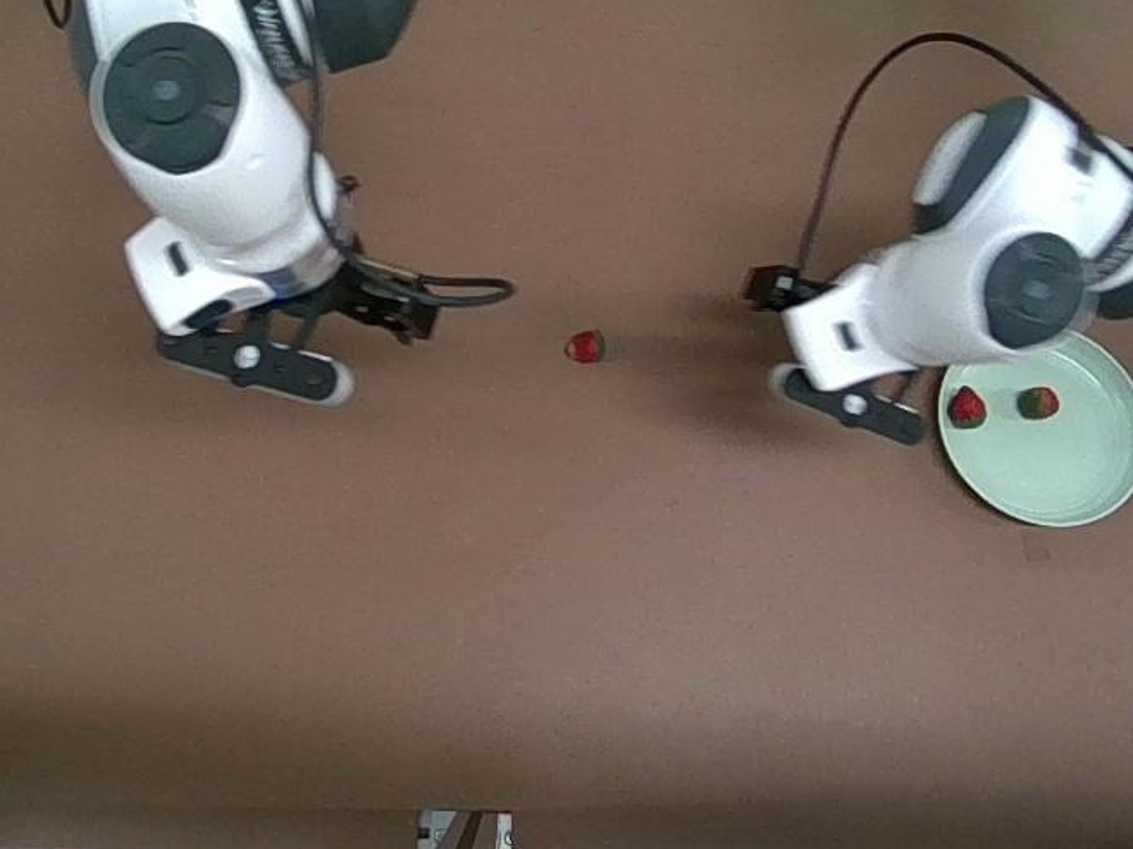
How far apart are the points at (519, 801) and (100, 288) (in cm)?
63.0
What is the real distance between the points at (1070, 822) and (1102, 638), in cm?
16.3
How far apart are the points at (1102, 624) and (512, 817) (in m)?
0.561
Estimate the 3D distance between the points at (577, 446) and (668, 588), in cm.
15.5
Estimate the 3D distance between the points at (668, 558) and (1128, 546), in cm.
42.4
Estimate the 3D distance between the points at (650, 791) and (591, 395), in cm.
35.8
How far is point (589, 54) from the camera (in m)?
1.208
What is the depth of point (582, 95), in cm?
119.2
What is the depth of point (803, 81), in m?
1.194
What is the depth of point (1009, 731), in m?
0.989
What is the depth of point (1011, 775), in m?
0.979
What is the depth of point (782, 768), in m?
0.980
